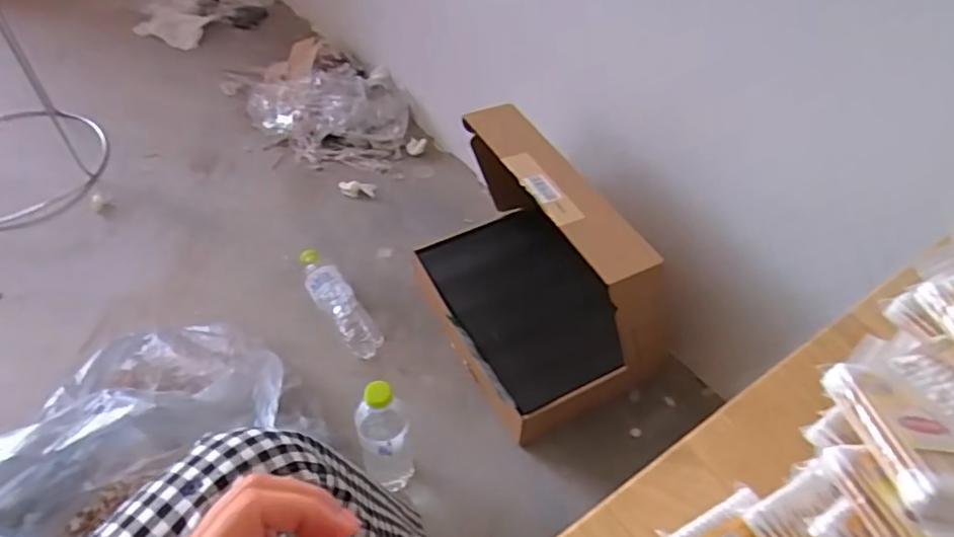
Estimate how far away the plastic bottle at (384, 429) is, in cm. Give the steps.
Opposite edges: (372, 381), (396, 492)
Real span ≈ 14.5 cm
Span in pixels = √((396 − 372)² + (492 − 381)²) = 114 px
Focal length ≈ 640 px
Distance = focal length × real span ÷ span in pixels = 640 × 14.5 ÷ 114 = 81.4 cm
